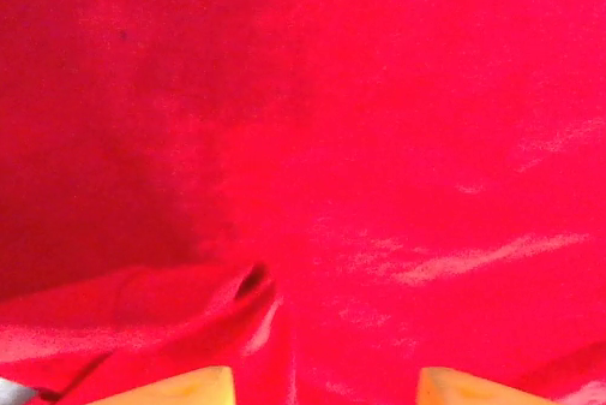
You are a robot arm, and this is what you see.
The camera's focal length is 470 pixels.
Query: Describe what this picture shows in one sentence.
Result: A close-up of shiny, bright red fabric-like material with a fold at the lower left fills the view, with two yellow gripper fingertips at the bottom edge.
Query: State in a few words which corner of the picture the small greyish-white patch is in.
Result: The bottom left corner
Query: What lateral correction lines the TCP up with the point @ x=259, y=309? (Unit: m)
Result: left: 0.021
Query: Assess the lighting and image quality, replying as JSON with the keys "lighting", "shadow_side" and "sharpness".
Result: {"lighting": "uneven, with bright glare on the right", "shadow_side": "left", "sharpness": "soft and grainy"}
